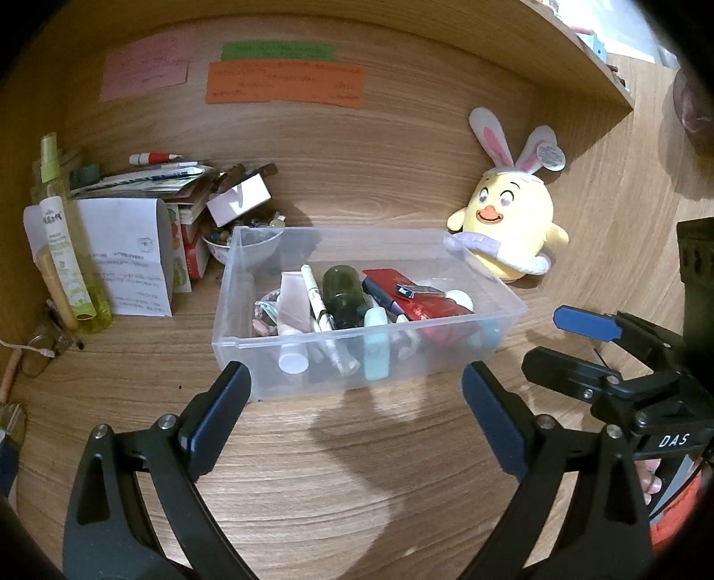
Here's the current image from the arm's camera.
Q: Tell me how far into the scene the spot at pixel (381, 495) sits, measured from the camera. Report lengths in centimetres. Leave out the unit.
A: 14.7
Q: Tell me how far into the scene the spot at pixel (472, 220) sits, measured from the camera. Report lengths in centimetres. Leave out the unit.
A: 38.4
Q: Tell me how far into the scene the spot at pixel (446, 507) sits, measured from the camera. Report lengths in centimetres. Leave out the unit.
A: 13.9
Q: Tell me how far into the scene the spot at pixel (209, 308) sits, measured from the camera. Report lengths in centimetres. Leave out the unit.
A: 27.1
